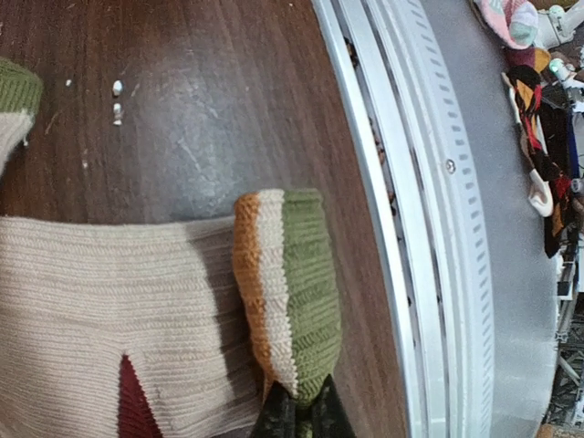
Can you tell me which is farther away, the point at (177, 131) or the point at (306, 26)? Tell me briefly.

The point at (306, 26), I'd say.

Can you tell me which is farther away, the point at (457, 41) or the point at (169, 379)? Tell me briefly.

The point at (457, 41), I'd say.

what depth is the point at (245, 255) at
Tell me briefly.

7.8 cm from the camera.

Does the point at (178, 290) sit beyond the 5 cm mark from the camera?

yes

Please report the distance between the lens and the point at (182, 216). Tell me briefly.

9.7 cm, roughly.

